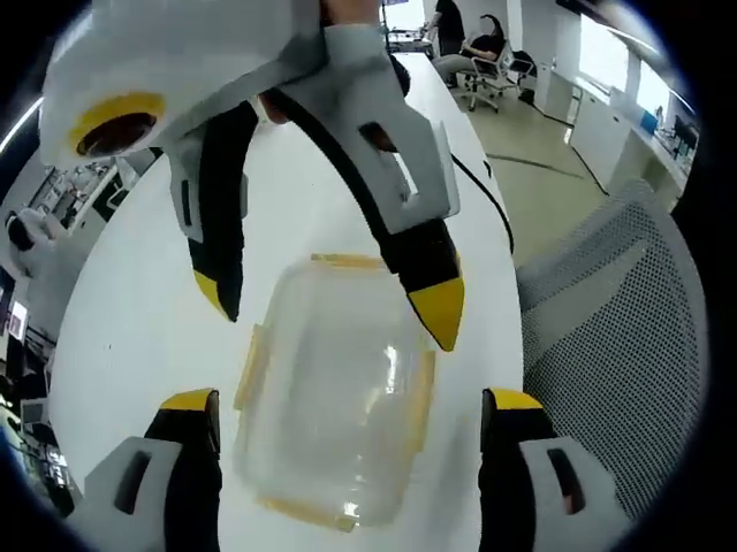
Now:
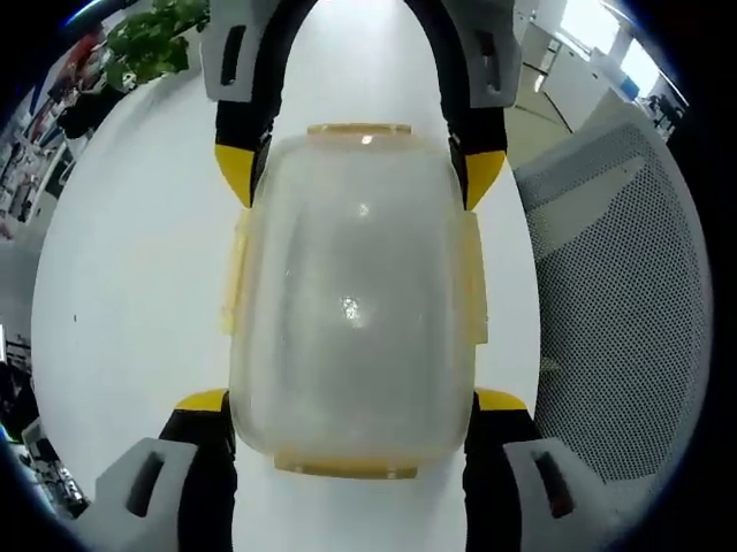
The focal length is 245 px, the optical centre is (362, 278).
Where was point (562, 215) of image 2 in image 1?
[560, 313]
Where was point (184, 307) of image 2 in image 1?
[213, 372]
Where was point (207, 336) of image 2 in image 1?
[229, 399]
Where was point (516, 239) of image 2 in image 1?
[507, 343]
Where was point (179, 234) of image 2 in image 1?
[213, 309]
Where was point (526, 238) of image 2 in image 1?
[519, 341]
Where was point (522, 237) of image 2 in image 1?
[514, 340]
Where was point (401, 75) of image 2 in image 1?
hidden
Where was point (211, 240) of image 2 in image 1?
[239, 323]
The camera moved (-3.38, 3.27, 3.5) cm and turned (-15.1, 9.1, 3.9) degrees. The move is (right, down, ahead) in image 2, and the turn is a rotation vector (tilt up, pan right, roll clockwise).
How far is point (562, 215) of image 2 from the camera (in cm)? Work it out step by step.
Same point in image 1: (560, 313)
Lens distortion: too large to triangulate
Depth ~ 17.4 cm
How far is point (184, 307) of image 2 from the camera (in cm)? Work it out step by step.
Same point in image 1: (213, 372)
Lens distortion: too large to triangulate
Depth ~ 17.5 cm
